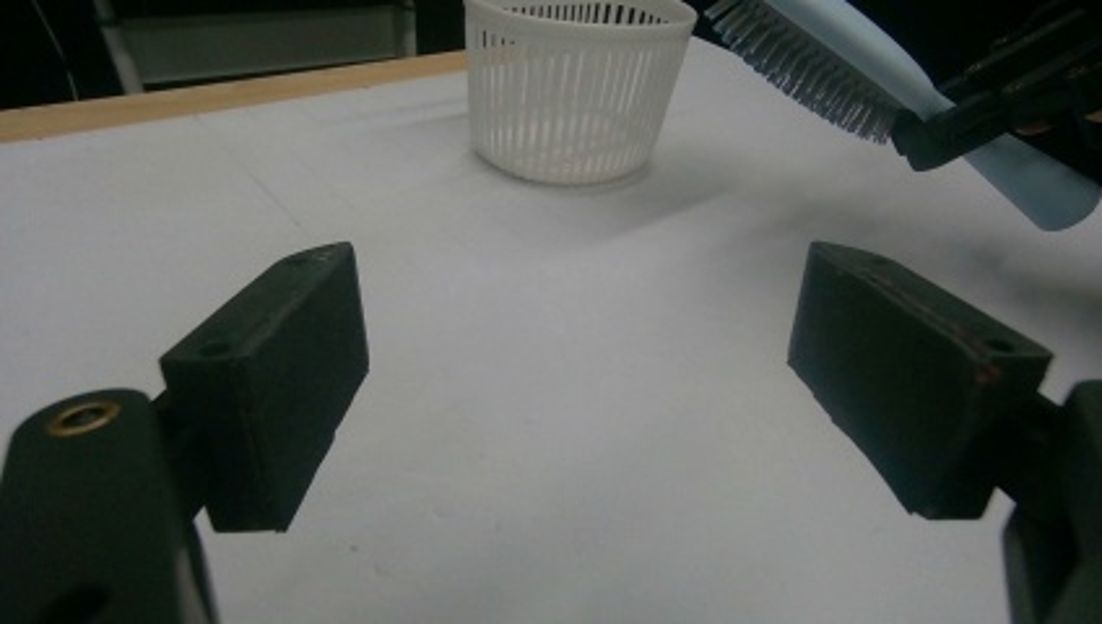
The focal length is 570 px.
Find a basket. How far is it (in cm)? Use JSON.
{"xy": [573, 58], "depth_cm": 29.2}
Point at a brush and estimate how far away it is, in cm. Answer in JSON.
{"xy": [809, 42], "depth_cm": 26.9}
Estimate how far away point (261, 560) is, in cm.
15.9
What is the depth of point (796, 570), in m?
0.179
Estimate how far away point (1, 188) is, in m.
0.277
